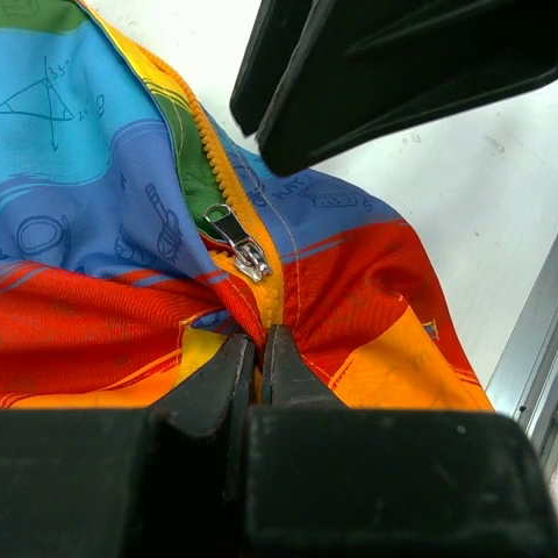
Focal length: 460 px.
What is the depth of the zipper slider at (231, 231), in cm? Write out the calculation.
Real size ≈ 2.9 cm
Edges: (213, 204), (263, 278)
Size in the image = √((263 - 213)² + (278 - 204)²) = 89 px
Distance from the camera = focal length · real size / size in the image = 460 · 2.9 / 89 = 15.0 cm
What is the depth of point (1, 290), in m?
0.141
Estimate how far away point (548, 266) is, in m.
0.255
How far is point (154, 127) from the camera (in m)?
0.140
